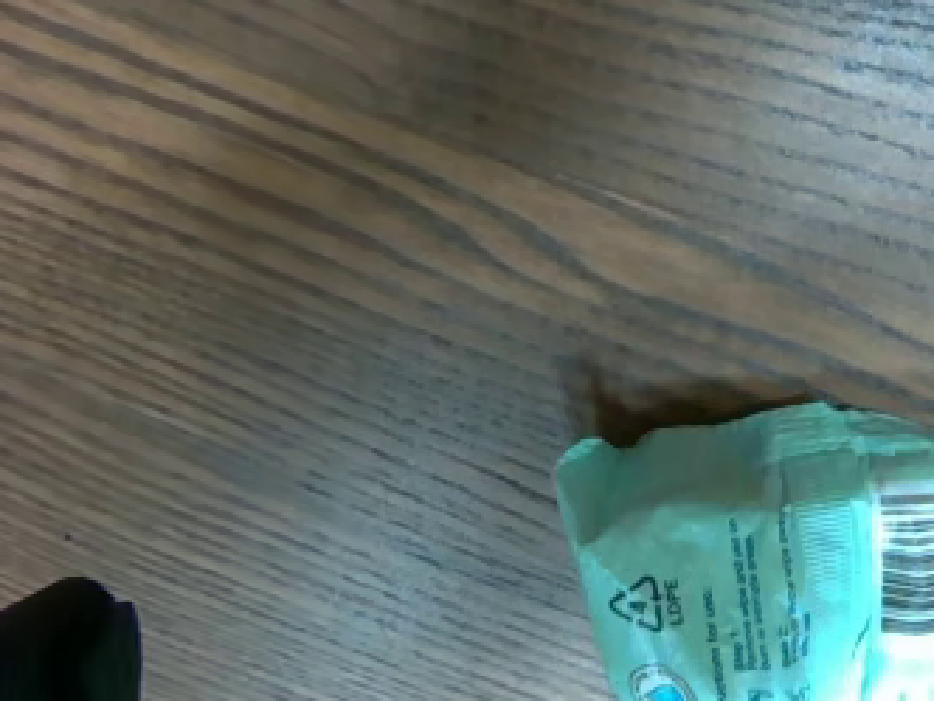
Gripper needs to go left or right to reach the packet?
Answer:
right
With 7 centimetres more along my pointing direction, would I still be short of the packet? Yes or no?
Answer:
no
